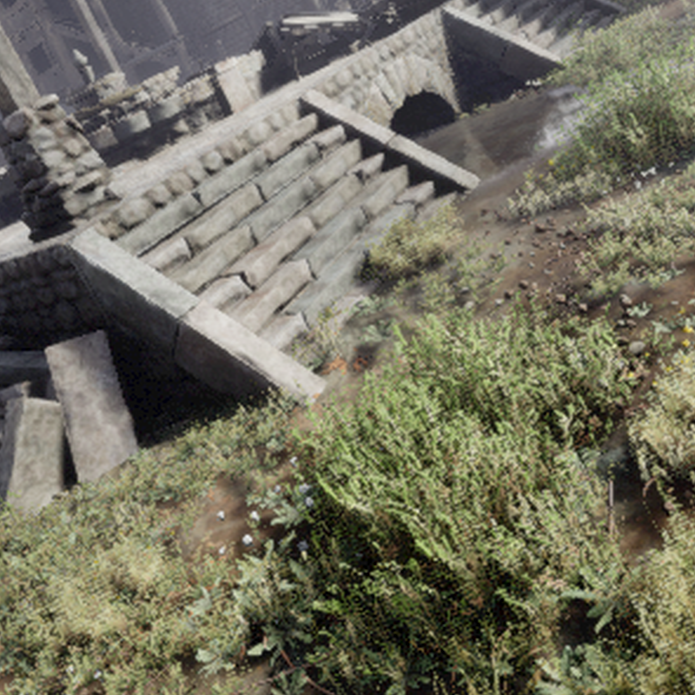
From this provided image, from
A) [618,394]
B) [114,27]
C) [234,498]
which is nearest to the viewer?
[618,394]

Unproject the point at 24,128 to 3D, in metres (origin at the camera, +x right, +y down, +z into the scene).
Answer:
(-2.97, -2.03, 6.55)

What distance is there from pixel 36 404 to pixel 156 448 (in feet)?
3.23

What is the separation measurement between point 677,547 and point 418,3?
40.3 ft

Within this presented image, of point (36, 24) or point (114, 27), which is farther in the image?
point (114, 27)

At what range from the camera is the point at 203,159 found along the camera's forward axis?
286 inches

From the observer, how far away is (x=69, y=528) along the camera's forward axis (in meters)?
5.13

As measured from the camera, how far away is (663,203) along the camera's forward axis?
5820 mm

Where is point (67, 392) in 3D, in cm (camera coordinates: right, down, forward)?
(-223, 31, 598)

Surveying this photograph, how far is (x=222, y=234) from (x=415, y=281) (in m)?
1.91

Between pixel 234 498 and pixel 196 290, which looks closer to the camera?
pixel 234 498

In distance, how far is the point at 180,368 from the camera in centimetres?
618

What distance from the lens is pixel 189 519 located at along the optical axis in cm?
483

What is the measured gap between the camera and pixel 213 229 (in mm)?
6787

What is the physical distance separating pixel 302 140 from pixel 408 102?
355 cm

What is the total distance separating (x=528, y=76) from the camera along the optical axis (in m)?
11.4

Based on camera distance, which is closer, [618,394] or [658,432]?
[658,432]

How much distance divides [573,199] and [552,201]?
0.63 ft

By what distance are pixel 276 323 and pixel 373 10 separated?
8105 mm

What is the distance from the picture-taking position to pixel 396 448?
3.91 meters

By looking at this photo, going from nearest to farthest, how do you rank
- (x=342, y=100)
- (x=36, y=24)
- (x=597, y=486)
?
(x=597, y=486)
(x=342, y=100)
(x=36, y=24)

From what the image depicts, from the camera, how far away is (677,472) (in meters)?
3.48

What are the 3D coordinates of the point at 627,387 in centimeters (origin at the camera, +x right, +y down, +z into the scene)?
(145, 17, 410)
